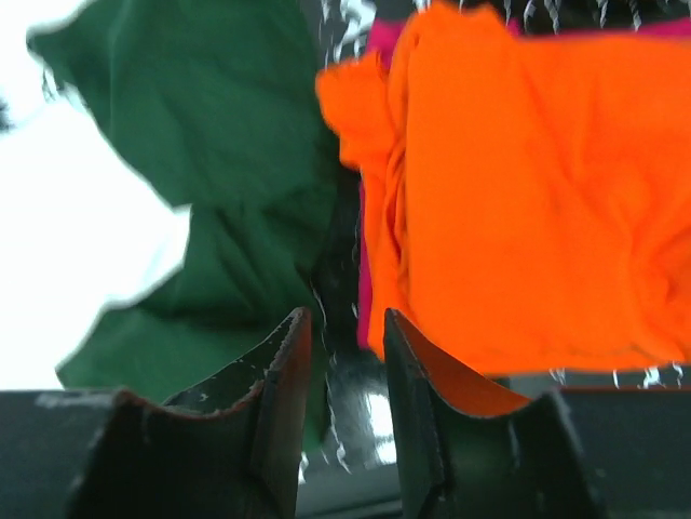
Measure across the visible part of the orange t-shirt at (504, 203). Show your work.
Actual size ≈ 20.9 cm
Edges: (504, 25), (504, 373)
Size in pixels = 373 − 25 = 348 px
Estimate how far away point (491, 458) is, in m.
0.049
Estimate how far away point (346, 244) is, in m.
0.326
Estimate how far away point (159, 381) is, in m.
0.260
